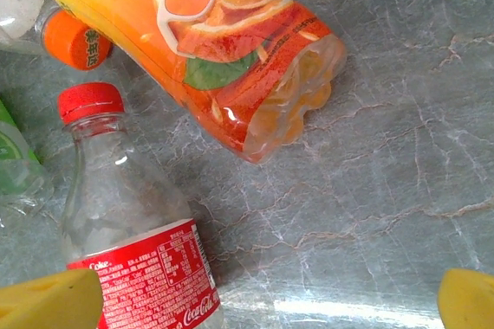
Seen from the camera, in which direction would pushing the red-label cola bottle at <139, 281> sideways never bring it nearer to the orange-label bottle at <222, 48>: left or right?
left

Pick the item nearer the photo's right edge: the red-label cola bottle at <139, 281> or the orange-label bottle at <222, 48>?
the orange-label bottle

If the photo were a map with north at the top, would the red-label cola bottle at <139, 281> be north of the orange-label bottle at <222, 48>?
no

